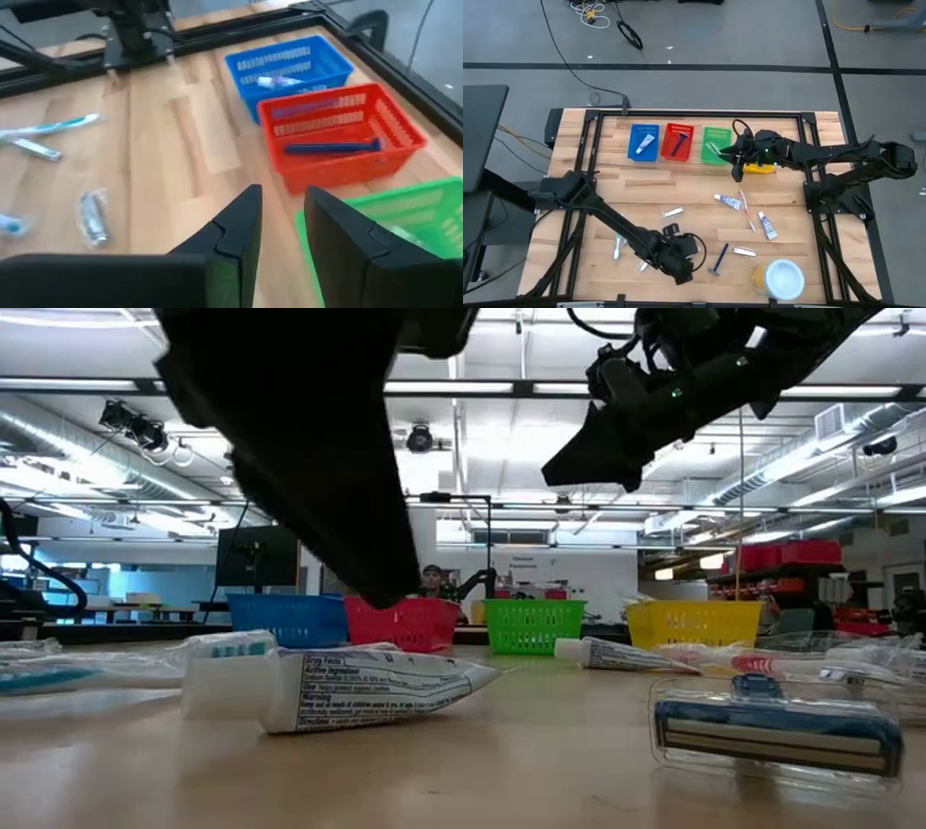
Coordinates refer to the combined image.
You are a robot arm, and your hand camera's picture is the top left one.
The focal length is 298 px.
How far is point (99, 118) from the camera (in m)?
0.450
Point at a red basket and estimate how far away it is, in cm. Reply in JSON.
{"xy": [350, 129], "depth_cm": 38.2}
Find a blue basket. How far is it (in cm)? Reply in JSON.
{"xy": [284, 66], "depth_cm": 47.0}
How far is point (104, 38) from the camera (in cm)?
63.8
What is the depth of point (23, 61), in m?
0.490
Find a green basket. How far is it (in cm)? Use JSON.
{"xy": [427, 221], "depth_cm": 28.1}
